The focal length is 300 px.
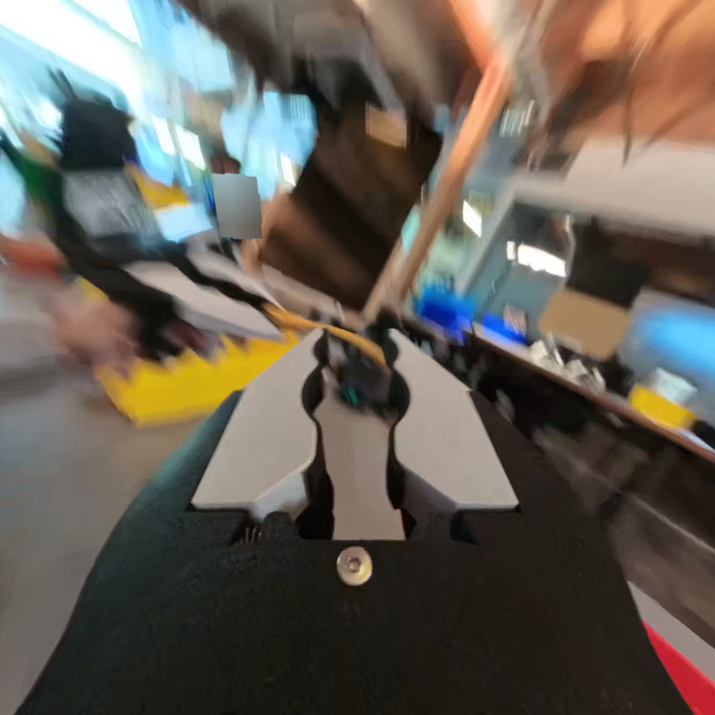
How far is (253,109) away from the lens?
402.8 cm

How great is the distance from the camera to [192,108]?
154.03 inches

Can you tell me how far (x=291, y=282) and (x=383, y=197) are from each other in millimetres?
291

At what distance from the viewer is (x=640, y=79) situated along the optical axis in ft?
8.994

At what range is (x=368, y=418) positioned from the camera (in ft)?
2.146

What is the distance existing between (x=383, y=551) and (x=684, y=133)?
452.3cm

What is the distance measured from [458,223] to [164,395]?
15.773ft

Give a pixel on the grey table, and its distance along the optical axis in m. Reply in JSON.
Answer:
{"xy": [50, 483], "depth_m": 0.275}

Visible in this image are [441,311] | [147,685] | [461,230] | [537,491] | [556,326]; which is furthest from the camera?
[461,230]

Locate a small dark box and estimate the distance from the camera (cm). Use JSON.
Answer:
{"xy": [359, 383], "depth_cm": 66.8}

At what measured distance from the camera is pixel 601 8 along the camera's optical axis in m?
2.190

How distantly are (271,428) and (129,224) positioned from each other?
0.241 metres

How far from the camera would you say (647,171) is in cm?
294.9

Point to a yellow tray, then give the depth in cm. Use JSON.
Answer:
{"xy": [181, 387], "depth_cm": 38.1}

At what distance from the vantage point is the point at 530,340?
320.5cm

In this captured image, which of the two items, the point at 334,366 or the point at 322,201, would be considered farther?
the point at 334,366

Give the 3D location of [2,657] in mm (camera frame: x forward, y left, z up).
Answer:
(179, 212, -179)

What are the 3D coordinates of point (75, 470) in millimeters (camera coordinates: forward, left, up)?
(296, 278, -112)

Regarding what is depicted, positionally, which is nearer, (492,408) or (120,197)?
(492,408)

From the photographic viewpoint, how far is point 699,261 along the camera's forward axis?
9.064ft
